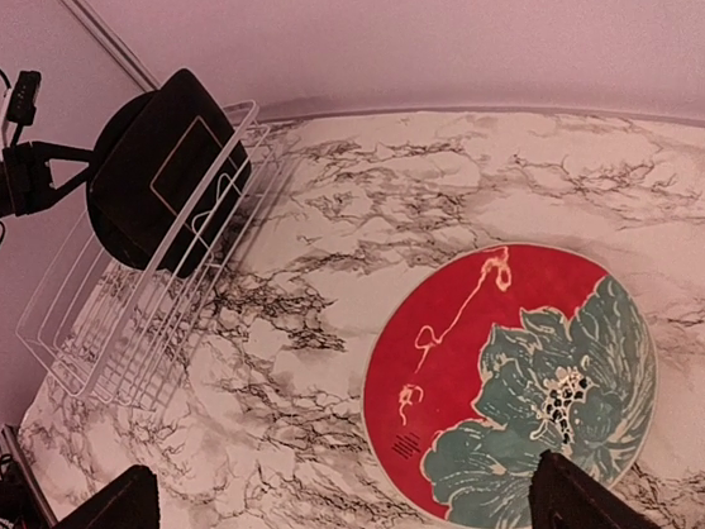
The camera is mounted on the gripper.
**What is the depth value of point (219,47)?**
62.1 cm.

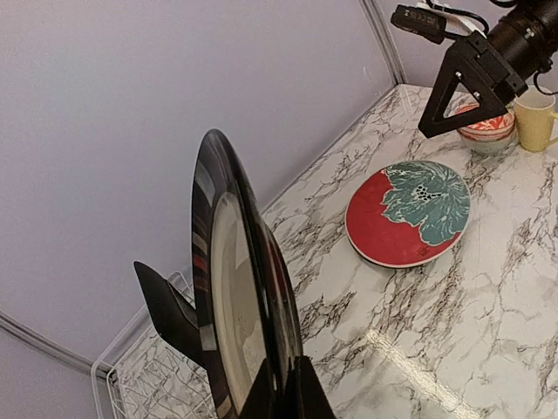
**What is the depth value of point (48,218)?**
45.2 cm.

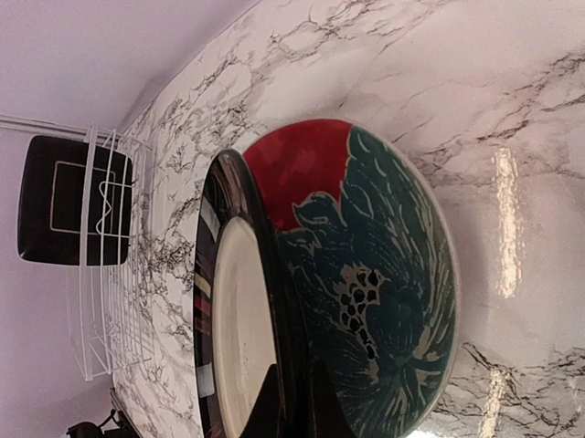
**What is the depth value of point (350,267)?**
16.8 cm.

